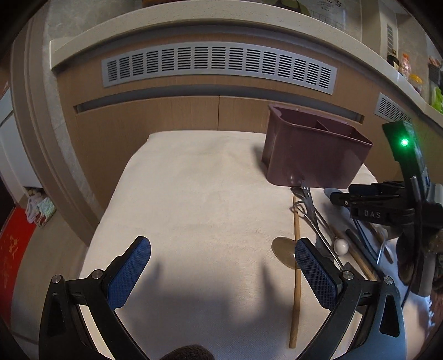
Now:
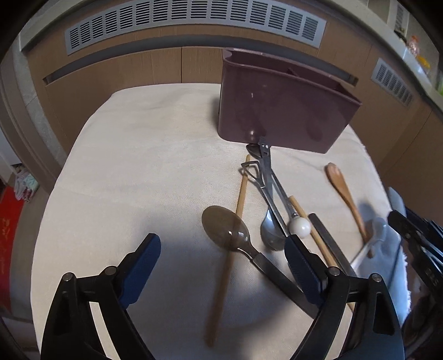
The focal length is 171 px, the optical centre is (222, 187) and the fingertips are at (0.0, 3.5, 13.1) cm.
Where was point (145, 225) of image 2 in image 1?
[223, 256]
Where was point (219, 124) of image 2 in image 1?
[269, 172]
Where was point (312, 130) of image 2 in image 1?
[336, 172]
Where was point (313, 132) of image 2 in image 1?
[337, 173]
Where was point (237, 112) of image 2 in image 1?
[284, 162]
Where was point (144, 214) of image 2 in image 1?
[220, 247]
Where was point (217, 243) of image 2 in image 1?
[286, 265]
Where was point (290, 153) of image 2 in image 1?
[323, 192]
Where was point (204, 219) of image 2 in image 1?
[273, 248]
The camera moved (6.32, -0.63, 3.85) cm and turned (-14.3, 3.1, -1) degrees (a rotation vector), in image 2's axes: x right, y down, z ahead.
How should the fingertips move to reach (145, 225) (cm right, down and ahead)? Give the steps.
Same point in image 1: (223, 256)
Lens distortion: too large to triangulate
Depth by eye ≈ 14.5 cm
Right of the camera ≈ -7.2 cm
Down from the camera ≈ 3.6 cm
Offset = (right, down, depth) - fingertips = (-7.2, 3.6, 14.5) - (0.0, 3.5, 13.1) = (-7.2, 0.1, 1.4) cm
Between the fingers? no
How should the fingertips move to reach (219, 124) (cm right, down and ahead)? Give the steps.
Same point in image 1: (269, 172)
Lens distortion: small
Corrected for the turn = (269, 172) rotated by (14.3, -3.1, 1) degrees = (262, 128)
Disparity in x = 262 - 219 = 43 px
Pixels from centre = 262 - 222 = 40 px
Depth = (focal length · move right - pixels from centre · move ahead) / disparity = (171 · 6.32 - 40 · 3.85) / 43 = (1080.72 - 154) / 43 = 926.72 / 43 = 21.6 cm
Right of the camera ≈ -0.3 cm
Down from the camera ≈ -8.3 cm
Offset = (right, down, depth) - fingertips = (-0.3, -8.3, 21.6) - (0.0, 3.5, 13.1) = (-0.3, -11.8, 8.5) cm
Between the fingers? no
